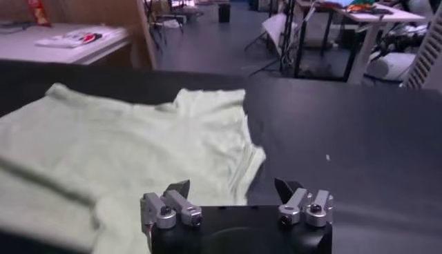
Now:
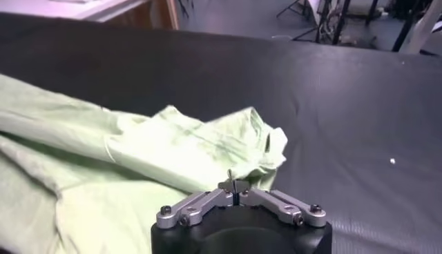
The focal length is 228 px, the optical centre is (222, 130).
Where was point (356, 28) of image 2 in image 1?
[313, 58]
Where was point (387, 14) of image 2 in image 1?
[337, 45]
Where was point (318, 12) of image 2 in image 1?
[279, 45]
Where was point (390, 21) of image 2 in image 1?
[340, 51]
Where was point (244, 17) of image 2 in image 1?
[214, 52]
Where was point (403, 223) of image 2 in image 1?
[338, 197]
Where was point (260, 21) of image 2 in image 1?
[229, 54]
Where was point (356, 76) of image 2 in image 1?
[306, 101]
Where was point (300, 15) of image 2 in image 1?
[264, 48]
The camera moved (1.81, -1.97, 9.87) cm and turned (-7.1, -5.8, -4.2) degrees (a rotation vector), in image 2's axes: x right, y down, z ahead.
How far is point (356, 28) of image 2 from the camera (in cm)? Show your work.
In image 1: (313, 58)
Lens distortion: small
Without the rotation = (313, 58) rotated by (7.1, 5.8, 4.2) degrees = (353, 30)
Shift in x = 353 - 356 = -3 px, too small to triangulate
Estimated depth: about 259.5 cm
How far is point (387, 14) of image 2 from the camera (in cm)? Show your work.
In image 1: (337, 45)
Lens distortion: small
Without the rotation = (337, 45) rotated by (7.1, 5.8, 4.2) degrees = (383, 15)
Shift in x = 383 - 387 = -4 px, too small to triangulate
Estimated depth: about 286.3 cm
